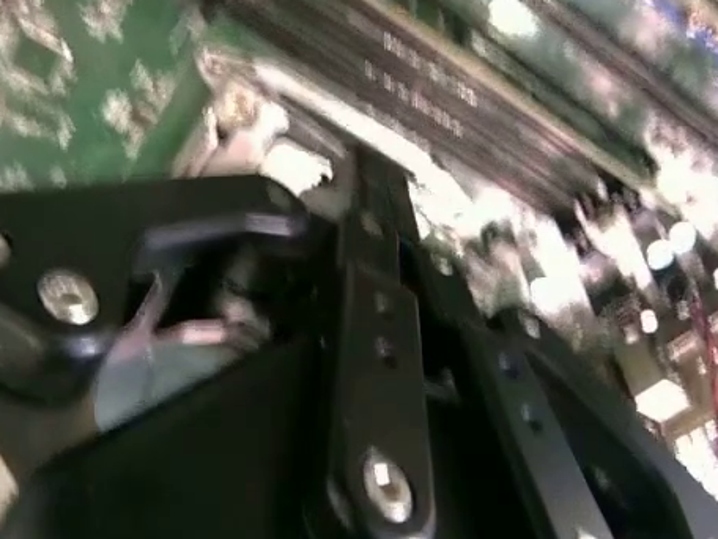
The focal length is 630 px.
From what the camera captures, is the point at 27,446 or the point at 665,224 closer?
the point at 27,446

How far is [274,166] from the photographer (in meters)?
0.194

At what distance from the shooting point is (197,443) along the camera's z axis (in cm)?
6.6

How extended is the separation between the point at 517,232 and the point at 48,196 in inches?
6.72

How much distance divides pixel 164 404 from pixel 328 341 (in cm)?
2.5

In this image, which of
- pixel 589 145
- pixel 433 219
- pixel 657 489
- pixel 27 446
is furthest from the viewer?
pixel 433 219

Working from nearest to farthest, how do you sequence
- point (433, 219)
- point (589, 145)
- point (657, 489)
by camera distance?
point (657, 489) < point (589, 145) < point (433, 219)

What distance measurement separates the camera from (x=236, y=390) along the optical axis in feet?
0.247

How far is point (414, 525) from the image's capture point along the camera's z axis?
0.207 ft

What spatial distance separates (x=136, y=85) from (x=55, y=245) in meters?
0.124

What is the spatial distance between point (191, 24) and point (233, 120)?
0.030m

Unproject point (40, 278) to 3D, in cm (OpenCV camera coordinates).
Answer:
(-3.7, 0.1, 7.1)

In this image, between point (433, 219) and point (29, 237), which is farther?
point (433, 219)

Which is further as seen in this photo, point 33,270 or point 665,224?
point 665,224

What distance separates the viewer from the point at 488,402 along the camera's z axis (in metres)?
0.085

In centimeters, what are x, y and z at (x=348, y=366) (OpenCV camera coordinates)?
(-0.1, 1.2, 7.8)

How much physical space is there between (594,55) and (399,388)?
0.133m

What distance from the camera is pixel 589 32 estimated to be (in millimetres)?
166

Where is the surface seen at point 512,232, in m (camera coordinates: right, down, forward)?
(0.053, -0.013, 0.222)

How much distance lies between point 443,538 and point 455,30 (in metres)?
0.127

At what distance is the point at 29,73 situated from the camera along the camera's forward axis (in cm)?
18.1

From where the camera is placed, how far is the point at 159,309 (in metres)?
0.098

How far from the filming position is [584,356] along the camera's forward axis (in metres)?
0.262
